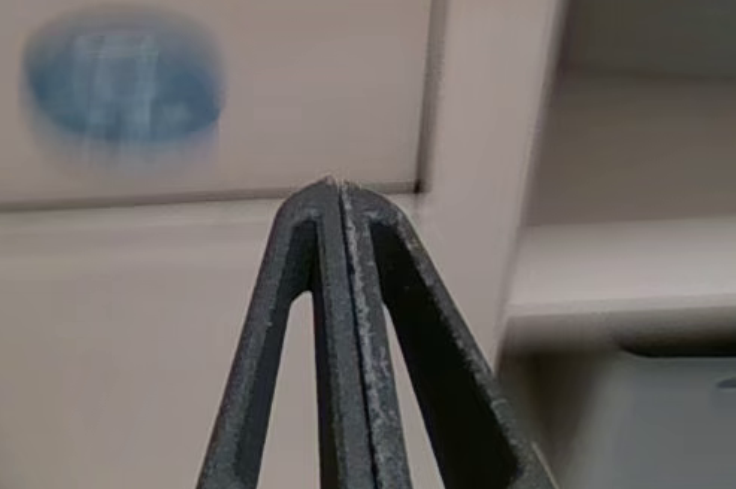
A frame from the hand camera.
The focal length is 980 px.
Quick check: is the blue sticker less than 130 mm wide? Yep
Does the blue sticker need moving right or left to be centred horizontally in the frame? Right
